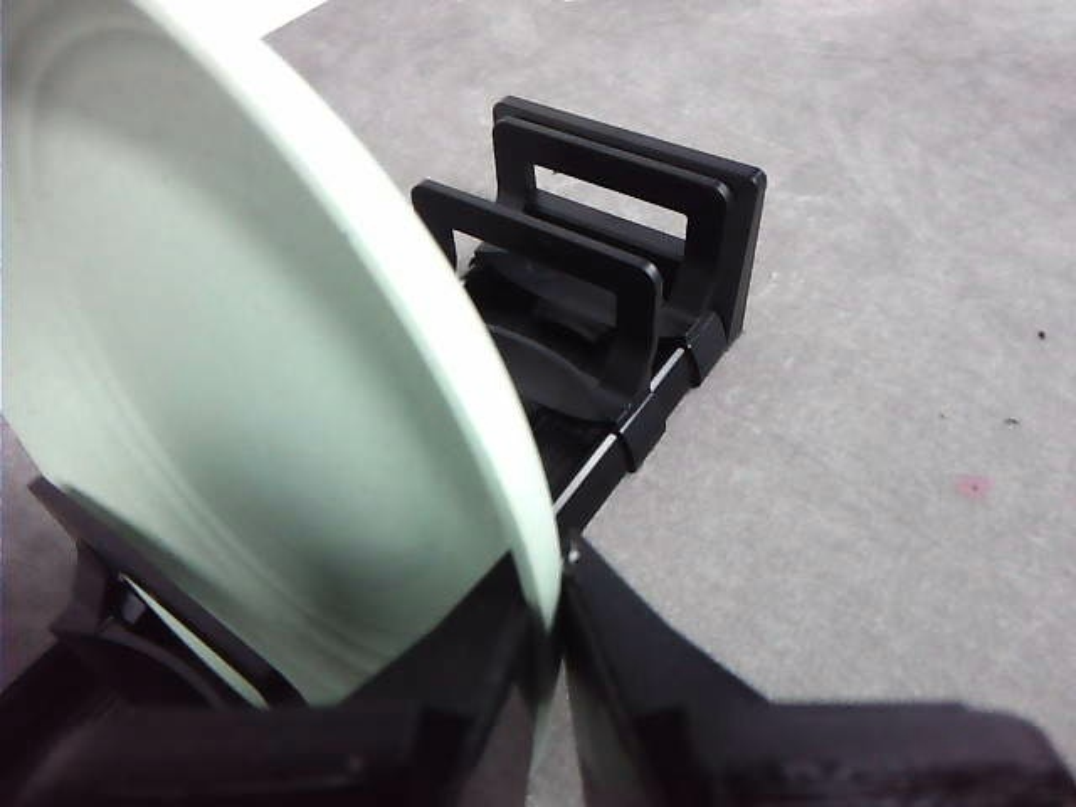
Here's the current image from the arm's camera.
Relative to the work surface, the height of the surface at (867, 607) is 0 inches.
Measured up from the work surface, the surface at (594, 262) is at 3 inches.
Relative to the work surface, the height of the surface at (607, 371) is 1 inch.
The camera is 9 inches above the work surface.
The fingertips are 5 inches off the work surface.
